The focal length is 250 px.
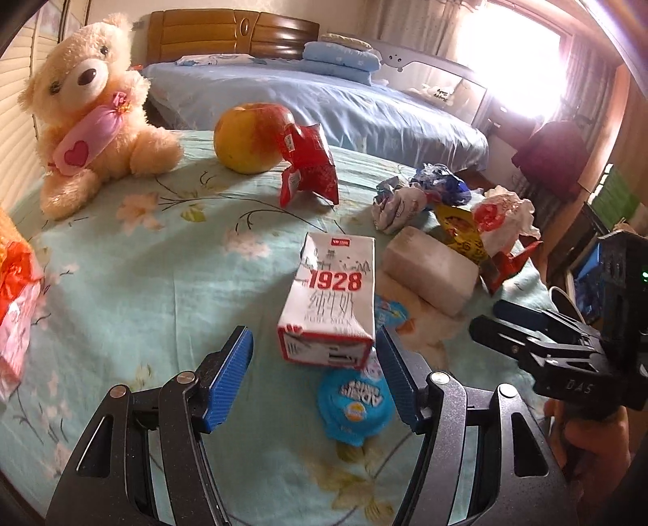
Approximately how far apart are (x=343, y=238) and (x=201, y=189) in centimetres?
16.0

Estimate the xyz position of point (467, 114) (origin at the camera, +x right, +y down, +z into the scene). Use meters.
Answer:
(1.169, -1.138, 1.353)

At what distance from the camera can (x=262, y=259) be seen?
185 mm

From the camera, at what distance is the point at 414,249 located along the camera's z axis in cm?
18.8

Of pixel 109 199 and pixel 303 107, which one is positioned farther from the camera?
pixel 303 107

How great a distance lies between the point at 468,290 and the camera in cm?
16.7

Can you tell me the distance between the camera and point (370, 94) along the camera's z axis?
58.8 centimetres

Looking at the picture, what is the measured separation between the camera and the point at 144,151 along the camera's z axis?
0.207 metres

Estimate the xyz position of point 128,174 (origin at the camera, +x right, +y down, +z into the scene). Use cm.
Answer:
(-21.9, -10.9, 22.5)

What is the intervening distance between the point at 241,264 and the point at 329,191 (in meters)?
0.116

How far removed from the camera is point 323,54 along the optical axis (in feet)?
3.933

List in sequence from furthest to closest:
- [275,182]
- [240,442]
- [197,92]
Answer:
[197,92] → [275,182] → [240,442]

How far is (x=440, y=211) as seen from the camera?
0.220m

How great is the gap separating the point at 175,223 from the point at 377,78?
7.983 feet

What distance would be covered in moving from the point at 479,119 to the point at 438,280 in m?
1.932

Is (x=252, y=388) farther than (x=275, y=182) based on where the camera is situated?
No

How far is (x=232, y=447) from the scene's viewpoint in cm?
9.7

